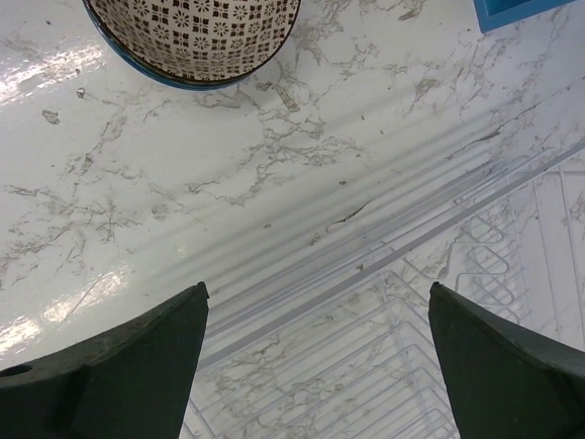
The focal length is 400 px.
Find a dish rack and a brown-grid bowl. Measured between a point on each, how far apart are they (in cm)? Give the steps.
Dish rack: pixel (381, 263), depth: about 39.1 cm
Brown-grid bowl: pixel (192, 36), depth: about 25.0 cm
Difference in the image plane: about 20.8 cm
Depth difference = 39.1 - 25.0 = 14.1 cm
Straight-line distance = sqrt(difference in the image plane^2 + depth difference^2) = sqrt(20.8^2 + 14.1^2) = 25.1 cm
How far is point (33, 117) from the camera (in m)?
0.260
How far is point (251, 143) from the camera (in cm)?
31.8
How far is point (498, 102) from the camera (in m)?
0.405
